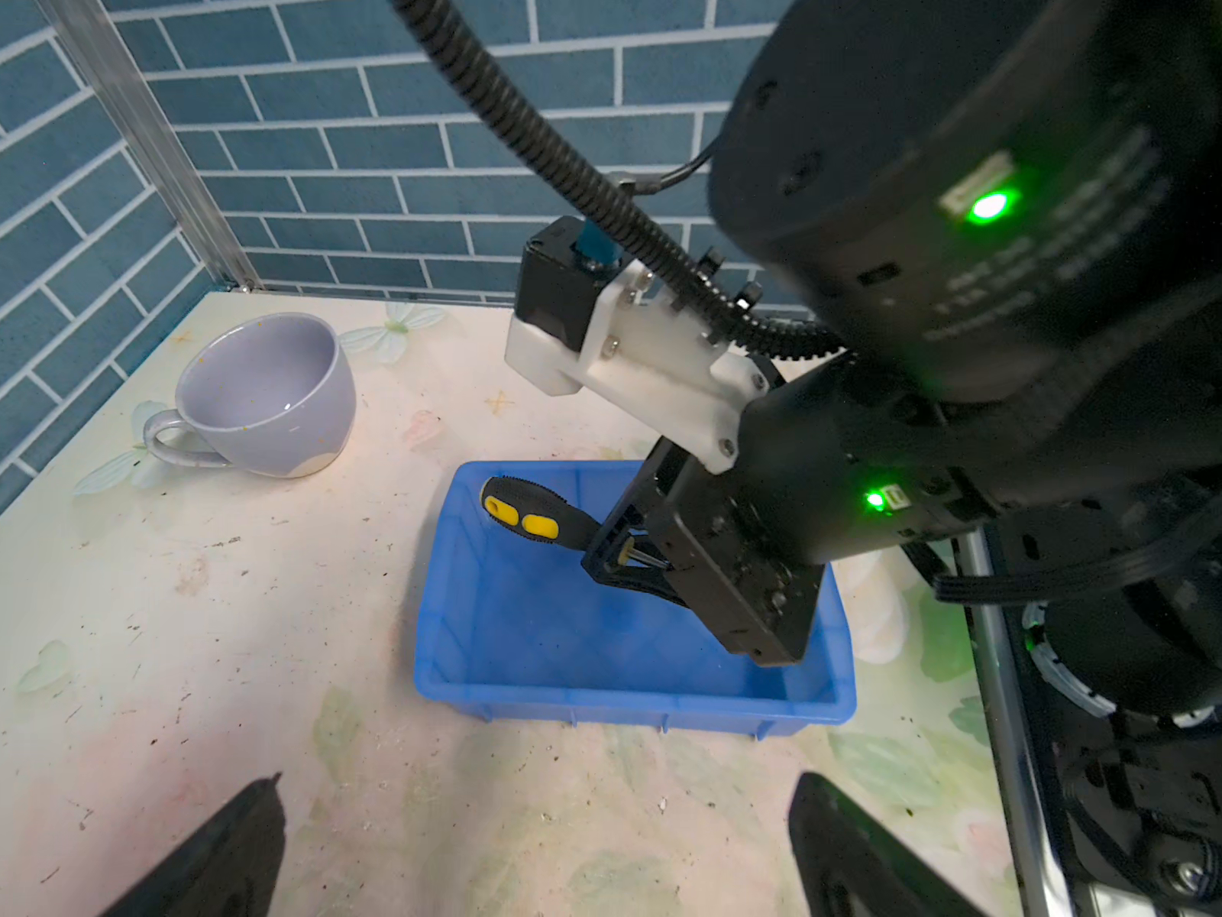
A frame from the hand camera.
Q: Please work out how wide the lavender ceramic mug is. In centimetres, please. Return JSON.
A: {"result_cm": 13.7}
